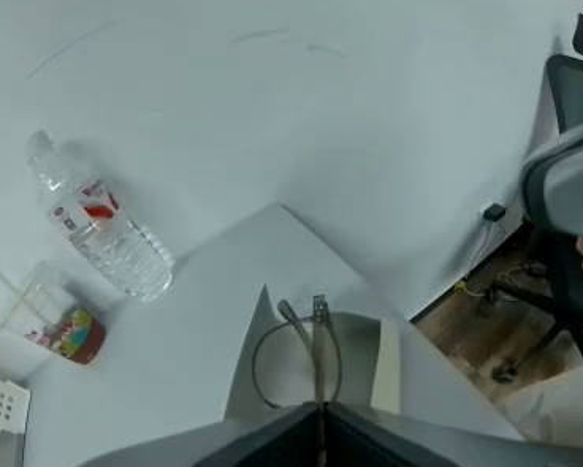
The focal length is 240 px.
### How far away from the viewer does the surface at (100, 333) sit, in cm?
approx. 26.9 cm

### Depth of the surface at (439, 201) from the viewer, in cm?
approx. 52.1 cm

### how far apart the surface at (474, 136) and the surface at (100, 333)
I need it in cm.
approx. 81.8 cm

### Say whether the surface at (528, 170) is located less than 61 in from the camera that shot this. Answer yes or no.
yes

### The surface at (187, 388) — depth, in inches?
approx. 7.4 in

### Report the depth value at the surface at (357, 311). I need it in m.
approx. 0.193 m

